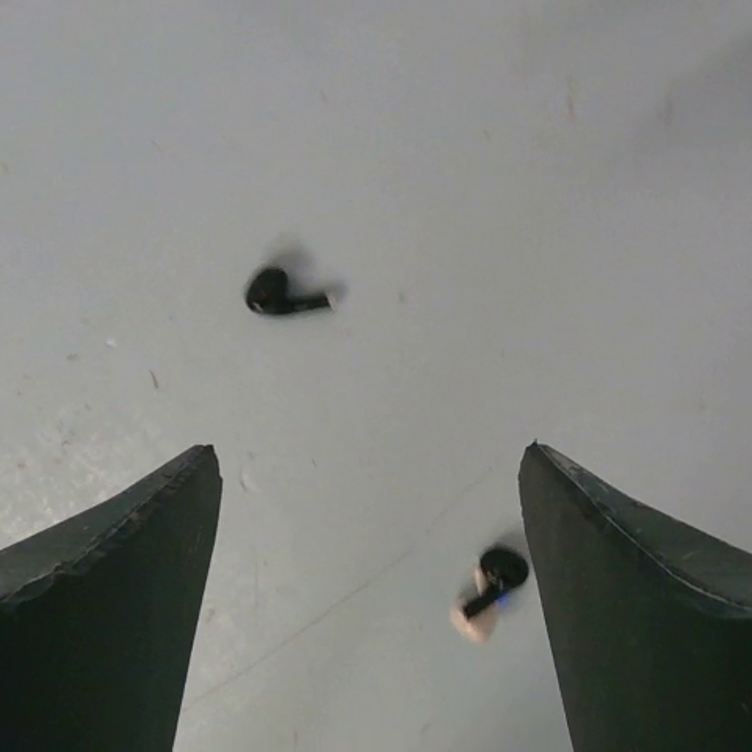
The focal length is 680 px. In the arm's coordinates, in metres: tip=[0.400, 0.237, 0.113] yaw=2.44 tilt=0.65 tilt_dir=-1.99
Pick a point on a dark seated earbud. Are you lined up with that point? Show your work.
Dark seated earbud: pixel (271, 298)
Where the gripper would land, going straight down: (429, 358)
Gap right in the picture: about -0.056 m
Gap up in the picture: about 0.021 m
Picture right, in the arm's axes = (cos(yaw), sin(yaw)) = (cos(2.44), sin(2.44)) = (-0.764, 0.645)
Picture up, in the arm's axes = (-sin(yaw), cos(yaw)) = (-0.645, -0.764)
Move = gap right * picture right + gap up * picture up = -0.056 * (-0.764, 0.645) + 0.021 * (-0.645, -0.764) = (0.029, -0.052) m
New position = tip + move = (0.400, 0.237) + (0.029, -0.052) = (0.429, 0.185) m
Length of the move = sqrt(0.029^2 + (-0.052)^2) = 0.060 m
Lined up (within 0.02 m)? 0.060 >= 0.02, so no
